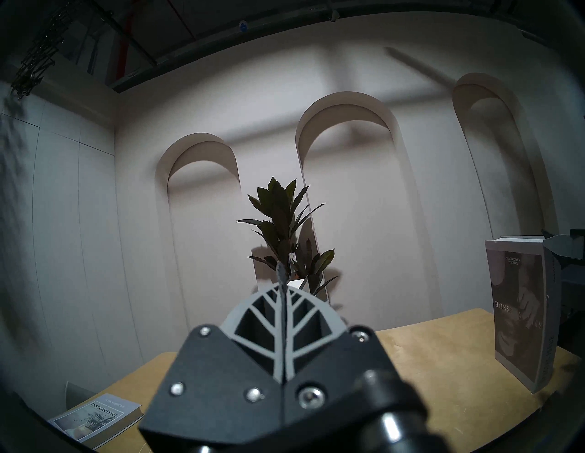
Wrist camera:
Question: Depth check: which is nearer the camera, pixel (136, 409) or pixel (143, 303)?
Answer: Pixel (136, 409).

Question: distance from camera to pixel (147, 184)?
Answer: 187 cm.

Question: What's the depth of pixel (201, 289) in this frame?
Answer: 193 cm.

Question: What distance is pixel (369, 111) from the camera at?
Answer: 180 cm.

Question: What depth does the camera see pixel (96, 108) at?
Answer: 170 cm.

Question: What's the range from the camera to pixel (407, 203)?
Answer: 170 cm.

